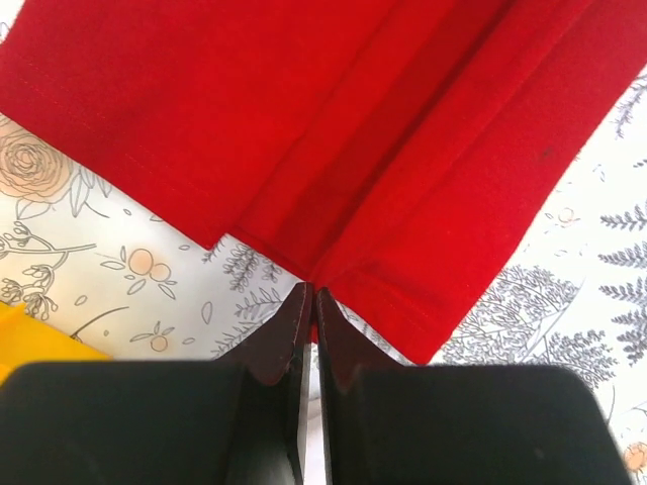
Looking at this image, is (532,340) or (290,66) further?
(532,340)

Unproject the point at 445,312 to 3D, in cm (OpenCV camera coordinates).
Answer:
(6.5, 3.3, 19.7)

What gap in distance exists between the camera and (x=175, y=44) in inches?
6.27

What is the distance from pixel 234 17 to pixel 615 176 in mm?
191

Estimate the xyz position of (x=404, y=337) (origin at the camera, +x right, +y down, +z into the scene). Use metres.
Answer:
(0.045, 0.046, 0.199)

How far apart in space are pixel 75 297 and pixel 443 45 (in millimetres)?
202

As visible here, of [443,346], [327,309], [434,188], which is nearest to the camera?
[327,309]

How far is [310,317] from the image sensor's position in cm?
11.6

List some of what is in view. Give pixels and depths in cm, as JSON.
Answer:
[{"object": "hem", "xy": [333, 276], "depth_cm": 18.6}]

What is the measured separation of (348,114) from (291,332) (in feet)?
0.366

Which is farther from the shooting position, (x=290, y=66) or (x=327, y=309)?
(x=290, y=66)

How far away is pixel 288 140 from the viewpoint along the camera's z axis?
0.172 metres

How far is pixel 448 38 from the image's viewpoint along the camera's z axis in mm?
167

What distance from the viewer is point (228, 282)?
7.46 inches

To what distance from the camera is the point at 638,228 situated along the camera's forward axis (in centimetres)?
19.8

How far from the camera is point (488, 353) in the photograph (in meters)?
0.209

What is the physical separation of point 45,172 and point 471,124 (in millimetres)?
187

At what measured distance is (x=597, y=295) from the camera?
0.674 ft
